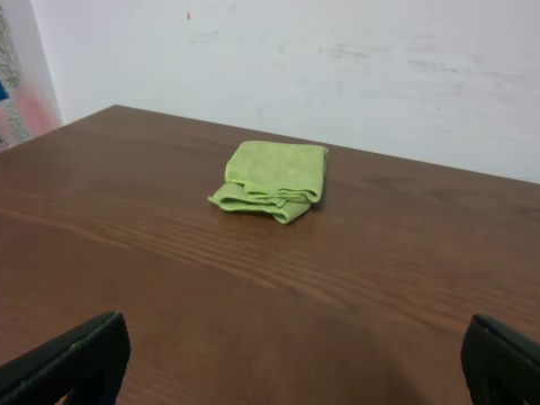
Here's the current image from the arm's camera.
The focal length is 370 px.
Point (276,270) and point (44,153): distance (inches)? -> ~16.1 inches.
quick q: point (51,110) farther from cam than point (129,322)? -> Yep.
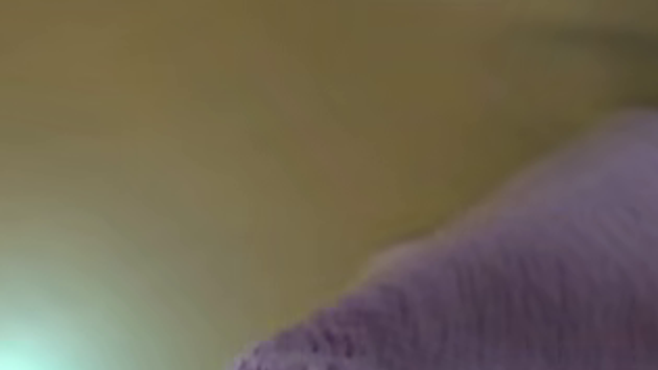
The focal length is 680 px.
Point (289,210) and point (577,132): distance (inches)? -> ~5.6 inches.
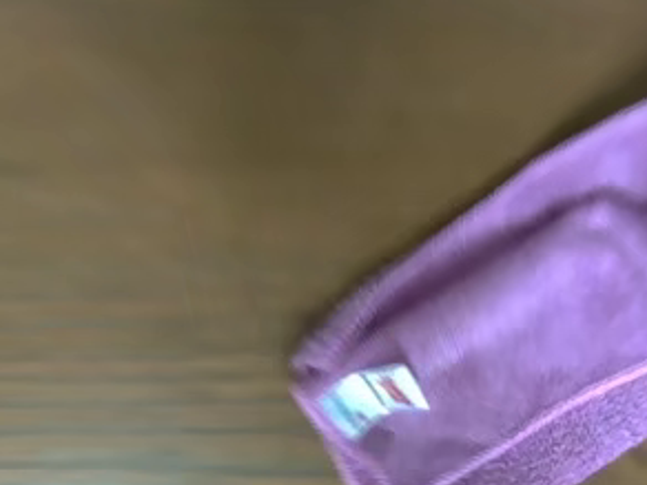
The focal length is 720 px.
Point (140,410) and point (588,111): distance (inches)? -> ~9.1 inches.
